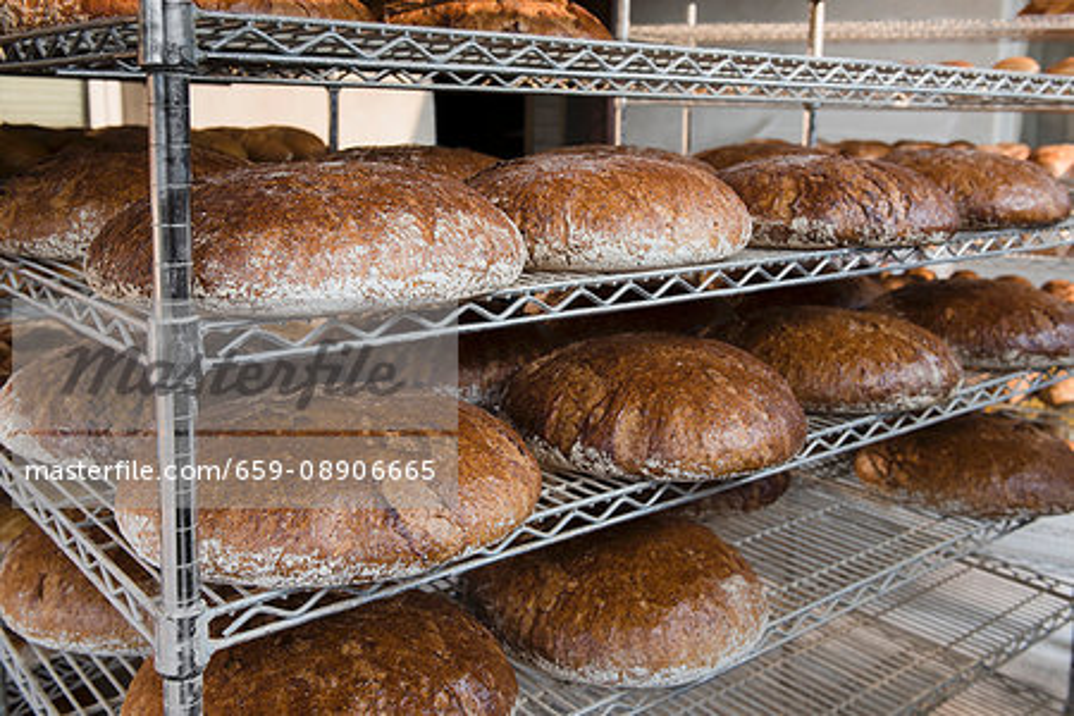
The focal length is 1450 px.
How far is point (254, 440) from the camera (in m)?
1.013
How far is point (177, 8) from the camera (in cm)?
83.3
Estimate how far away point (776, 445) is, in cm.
120.6
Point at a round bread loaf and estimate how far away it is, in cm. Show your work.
Pixel: (321, 239)
Edge pixels: (91, 249), (516, 235)
Span in pixels = √((516 - 91)² + (249 - 235)²) = 425 px
Real span ≈ 28.0 cm
Distance = focal length · real span / span in pixels = 1450 · 28.0 / 425 = 95.5 cm
